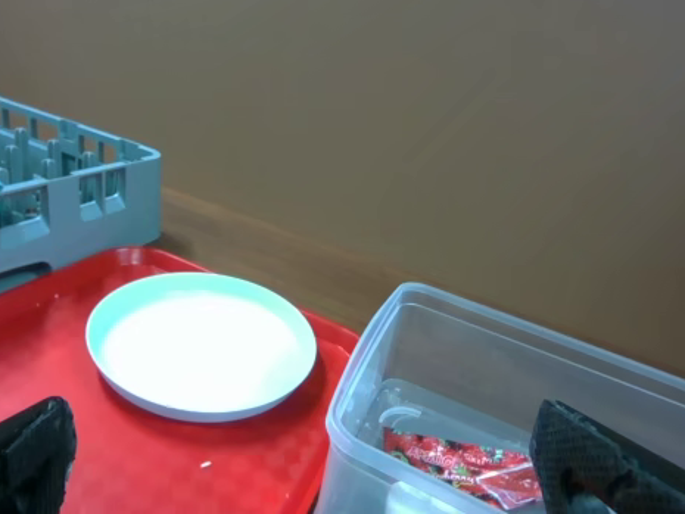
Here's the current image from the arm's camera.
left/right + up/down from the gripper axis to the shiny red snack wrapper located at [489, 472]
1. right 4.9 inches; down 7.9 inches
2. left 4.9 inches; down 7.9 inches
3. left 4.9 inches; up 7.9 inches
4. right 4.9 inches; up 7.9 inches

1.

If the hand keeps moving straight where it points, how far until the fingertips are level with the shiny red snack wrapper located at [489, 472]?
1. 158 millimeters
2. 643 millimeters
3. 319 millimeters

1.

